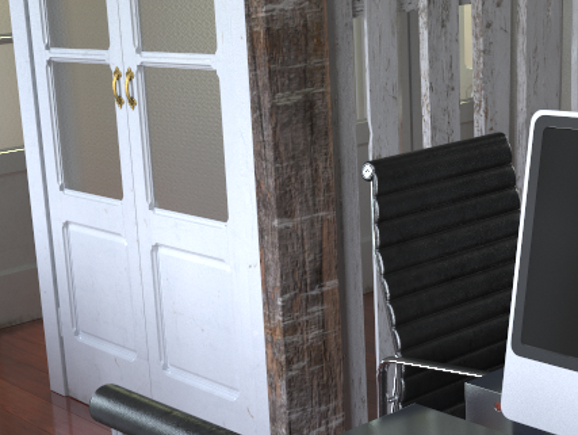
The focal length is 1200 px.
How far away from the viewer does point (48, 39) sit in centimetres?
375

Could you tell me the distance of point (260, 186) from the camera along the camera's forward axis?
2.63 meters

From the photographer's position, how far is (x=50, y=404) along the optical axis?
400 cm

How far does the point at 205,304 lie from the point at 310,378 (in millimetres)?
701

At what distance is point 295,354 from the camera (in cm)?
270

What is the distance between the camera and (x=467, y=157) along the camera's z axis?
2550 mm

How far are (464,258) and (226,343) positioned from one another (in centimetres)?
100

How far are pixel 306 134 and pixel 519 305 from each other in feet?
3.58

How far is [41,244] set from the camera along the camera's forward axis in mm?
3983

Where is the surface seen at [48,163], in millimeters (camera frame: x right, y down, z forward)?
(-784, -176, 3870)

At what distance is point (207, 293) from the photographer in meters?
3.35

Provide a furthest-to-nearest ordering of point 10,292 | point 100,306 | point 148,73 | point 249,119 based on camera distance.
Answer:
point 10,292 > point 100,306 > point 148,73 > point 249,119

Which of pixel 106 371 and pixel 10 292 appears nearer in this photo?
pixel 106 371

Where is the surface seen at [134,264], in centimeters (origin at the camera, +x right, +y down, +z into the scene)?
(-47, 14, 359)

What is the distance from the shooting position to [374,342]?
4473mm

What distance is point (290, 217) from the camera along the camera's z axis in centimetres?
264

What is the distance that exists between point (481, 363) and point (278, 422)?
1.67ft

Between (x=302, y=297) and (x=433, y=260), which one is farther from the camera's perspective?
(x=302, y=297)

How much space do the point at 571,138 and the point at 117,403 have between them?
0.71 m

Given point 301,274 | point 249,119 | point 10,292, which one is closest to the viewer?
point 301,274

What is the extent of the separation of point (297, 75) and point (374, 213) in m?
0.39

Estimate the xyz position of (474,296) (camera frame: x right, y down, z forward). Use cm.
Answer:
(39, 16, 252)
